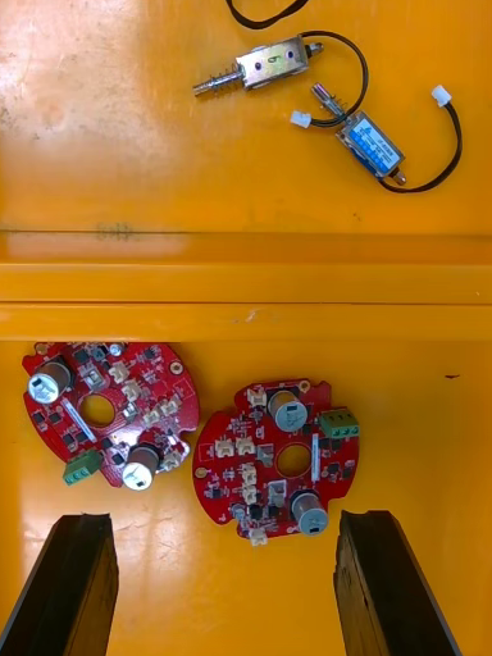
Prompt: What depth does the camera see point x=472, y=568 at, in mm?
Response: 314 mm

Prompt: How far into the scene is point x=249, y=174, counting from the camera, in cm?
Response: 24.0 cm

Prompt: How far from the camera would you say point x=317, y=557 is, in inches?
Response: 12.0 in

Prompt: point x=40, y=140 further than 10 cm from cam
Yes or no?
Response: yes

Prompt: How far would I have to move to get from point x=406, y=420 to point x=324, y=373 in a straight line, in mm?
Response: 55 mm

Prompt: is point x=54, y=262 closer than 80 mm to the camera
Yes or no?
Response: no

